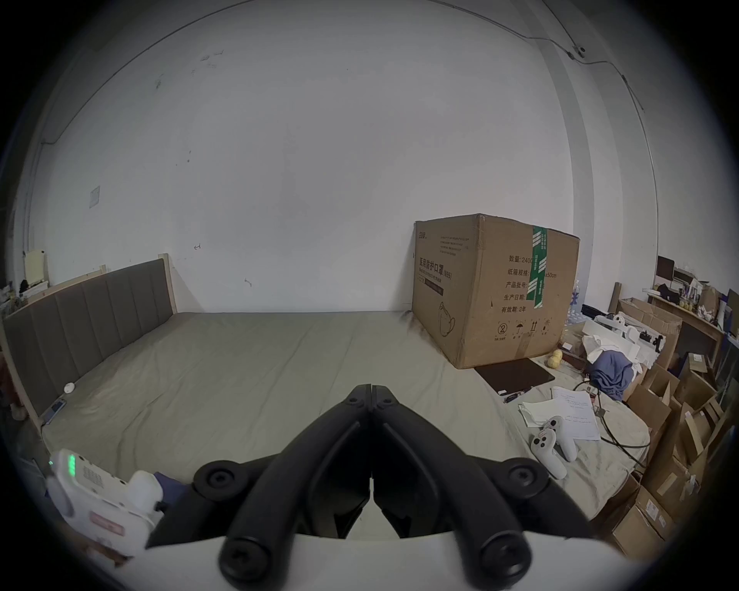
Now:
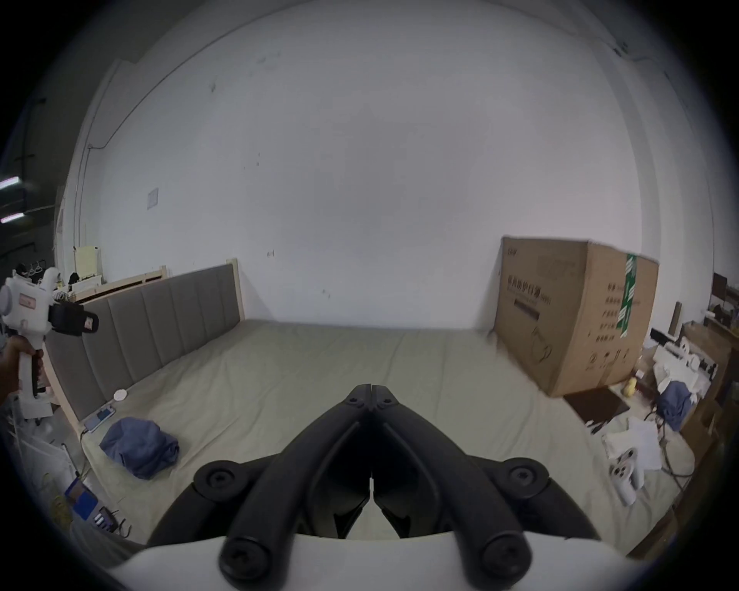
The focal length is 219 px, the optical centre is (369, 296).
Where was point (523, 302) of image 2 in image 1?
[431, 280]
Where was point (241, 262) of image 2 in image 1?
[172, 257]
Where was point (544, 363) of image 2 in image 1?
[450, 336]
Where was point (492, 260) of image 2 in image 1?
[405, 243]
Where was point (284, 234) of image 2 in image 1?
[209, 227]
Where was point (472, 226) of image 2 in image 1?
[383, 212]
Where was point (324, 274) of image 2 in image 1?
[245, 264]
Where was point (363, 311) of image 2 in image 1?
[283, 297]
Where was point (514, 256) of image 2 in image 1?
[423, 239]
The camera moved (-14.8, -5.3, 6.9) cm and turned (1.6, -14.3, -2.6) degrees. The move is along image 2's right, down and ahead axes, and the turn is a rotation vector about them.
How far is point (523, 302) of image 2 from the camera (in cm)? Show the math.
Same point in image 1: (431, 280)
Lens distortion: too large to triangulate
Depth by eye ≈ 77.8 cm
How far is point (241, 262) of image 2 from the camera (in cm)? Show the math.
Same point in image 1: (172, 257)
Lens distortion: too large to triangulate
Depth by eye ≈ 121.0 cm
